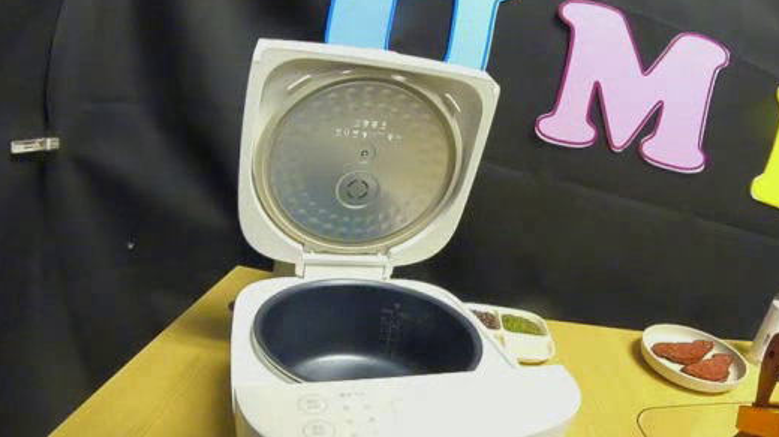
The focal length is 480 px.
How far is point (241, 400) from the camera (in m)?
0.247
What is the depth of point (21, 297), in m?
0.682
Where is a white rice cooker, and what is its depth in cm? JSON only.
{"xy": [379, 388], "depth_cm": 28.1}
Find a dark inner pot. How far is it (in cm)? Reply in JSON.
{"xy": [346, 328], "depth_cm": 51.3}
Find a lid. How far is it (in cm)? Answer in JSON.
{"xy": [366, 118], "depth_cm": 41.7}
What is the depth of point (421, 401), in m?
0.274
